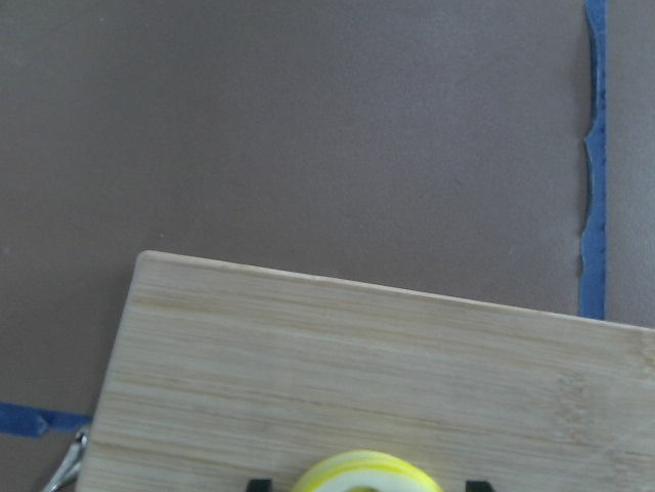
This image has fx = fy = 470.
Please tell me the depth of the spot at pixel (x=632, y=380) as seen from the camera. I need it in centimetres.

I'd say 15.8 cm.

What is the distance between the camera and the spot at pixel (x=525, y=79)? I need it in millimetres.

Somewhere near 208 mm.

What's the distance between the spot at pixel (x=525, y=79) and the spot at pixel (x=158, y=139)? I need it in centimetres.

It comes to 16.1 cm.

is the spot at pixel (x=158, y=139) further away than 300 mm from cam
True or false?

False

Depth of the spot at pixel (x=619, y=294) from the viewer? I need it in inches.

Estimated at 7.3 in.

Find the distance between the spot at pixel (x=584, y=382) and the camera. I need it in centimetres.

Approximately 15.8 cm.

